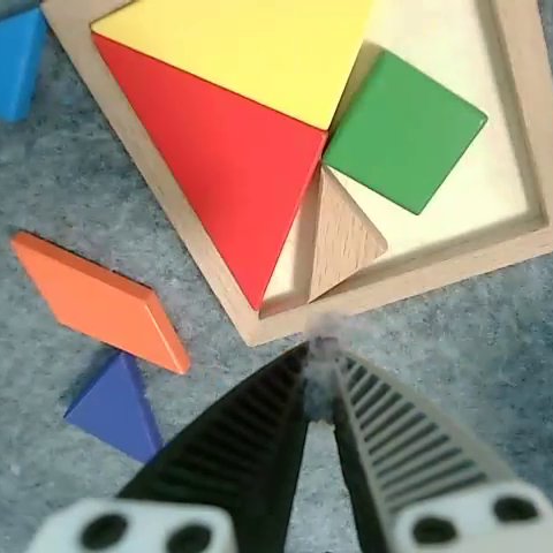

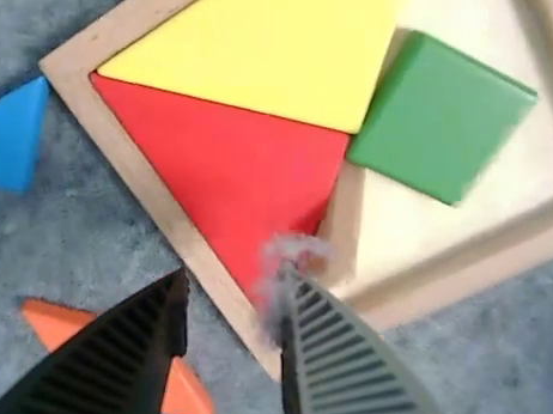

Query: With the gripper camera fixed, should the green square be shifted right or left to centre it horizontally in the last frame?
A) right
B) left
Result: B
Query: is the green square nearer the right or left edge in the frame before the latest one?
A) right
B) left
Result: A
